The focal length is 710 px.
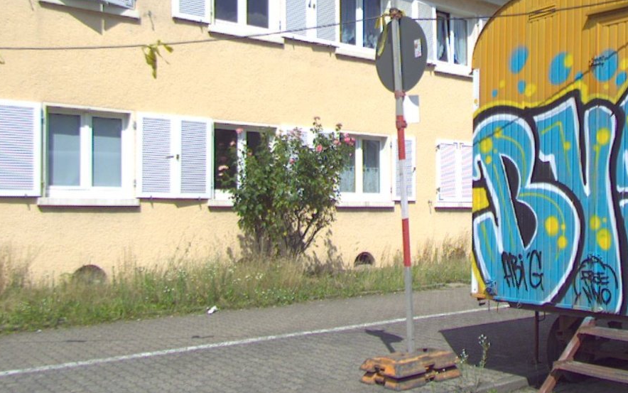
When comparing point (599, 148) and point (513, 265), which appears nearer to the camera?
point (599, 148)

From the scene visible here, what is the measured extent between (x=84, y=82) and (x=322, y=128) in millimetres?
4375

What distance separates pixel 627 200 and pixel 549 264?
0.89 meters

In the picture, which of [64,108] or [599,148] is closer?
[599,148]

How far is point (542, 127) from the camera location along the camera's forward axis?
530cm

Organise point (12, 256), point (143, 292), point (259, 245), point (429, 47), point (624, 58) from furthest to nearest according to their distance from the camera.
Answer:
point (259, 245)
point (12, 256)
point (143, 292)
point (429, 47)
point (624, 58)

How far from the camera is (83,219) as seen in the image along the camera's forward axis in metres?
11.0

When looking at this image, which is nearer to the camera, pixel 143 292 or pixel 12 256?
pixel 143 292

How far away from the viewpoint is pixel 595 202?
4.91 metres

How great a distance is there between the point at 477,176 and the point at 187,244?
23.3 feet

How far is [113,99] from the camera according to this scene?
1133 centimetres

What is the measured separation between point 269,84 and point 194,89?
1.48 m

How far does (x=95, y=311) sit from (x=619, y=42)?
6.43 metres

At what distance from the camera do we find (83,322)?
8272 mm

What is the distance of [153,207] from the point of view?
11665 mm

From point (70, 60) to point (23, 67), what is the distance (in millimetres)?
662

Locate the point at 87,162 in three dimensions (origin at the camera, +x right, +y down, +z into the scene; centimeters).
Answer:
(-348, -50, 1126)

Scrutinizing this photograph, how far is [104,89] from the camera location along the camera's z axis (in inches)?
443

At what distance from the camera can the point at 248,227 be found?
12496 millimetres

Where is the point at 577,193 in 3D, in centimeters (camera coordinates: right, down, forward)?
(194, -2, 503)

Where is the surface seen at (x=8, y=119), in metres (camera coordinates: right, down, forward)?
(-4.32, -1.06, 10.45)

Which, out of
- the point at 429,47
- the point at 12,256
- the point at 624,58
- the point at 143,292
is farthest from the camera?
the point at 12,256

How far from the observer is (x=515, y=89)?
554cm
